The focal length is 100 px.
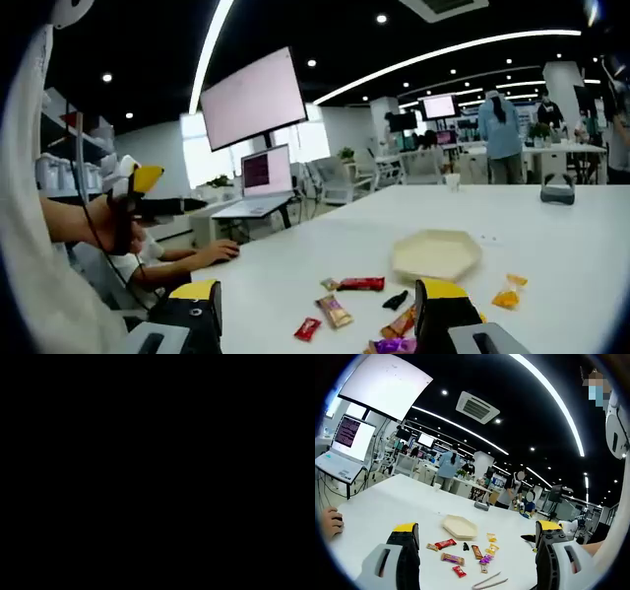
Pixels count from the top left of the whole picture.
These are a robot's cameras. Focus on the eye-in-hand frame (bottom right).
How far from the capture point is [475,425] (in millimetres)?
3412

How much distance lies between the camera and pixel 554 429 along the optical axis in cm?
178.3

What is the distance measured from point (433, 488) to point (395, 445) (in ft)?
10.48

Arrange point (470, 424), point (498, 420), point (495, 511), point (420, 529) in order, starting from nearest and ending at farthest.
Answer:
1. point (420, 529)
2. point (495, 511)
3. point (498, 420)
4. point (470, 424)

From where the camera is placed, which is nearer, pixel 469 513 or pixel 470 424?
pixel 469 513

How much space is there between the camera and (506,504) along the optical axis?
69.43 inches

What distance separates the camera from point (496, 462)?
5533 mm

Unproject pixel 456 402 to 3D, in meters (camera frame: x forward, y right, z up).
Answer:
(2.414, -0.569, 2.065)

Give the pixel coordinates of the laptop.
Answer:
(344, 447)

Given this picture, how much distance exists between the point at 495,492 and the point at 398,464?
414.2 cm

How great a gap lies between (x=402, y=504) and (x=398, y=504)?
0.03 m

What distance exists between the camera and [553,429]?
1.82 m

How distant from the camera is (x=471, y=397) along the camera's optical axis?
1713 mm

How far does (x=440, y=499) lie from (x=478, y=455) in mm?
4680

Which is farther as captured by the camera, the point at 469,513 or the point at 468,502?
the point at 468,502

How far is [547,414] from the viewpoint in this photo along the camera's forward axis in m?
1.49

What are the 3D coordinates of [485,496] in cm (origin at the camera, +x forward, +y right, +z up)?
(450.8, 44.5, -93.5)

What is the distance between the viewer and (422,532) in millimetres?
355
